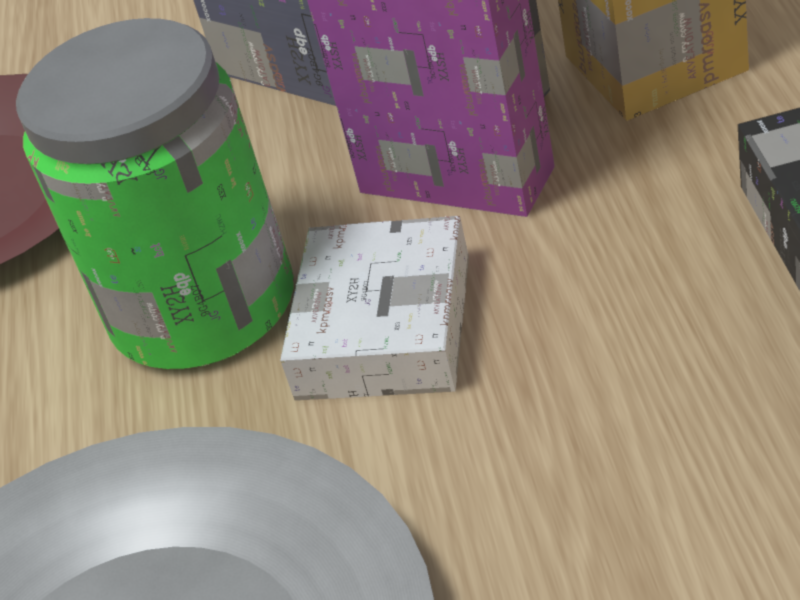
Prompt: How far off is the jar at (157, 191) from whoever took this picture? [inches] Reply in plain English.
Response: 24.0 inches from the camera.

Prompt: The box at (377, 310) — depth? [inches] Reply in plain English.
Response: I'd estimate 25.5 inches.

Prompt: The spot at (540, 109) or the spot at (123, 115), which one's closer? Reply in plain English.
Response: The closer one is the spot at (123, 115).

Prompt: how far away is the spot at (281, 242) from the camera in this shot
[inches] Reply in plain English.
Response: About 27.0 inches.

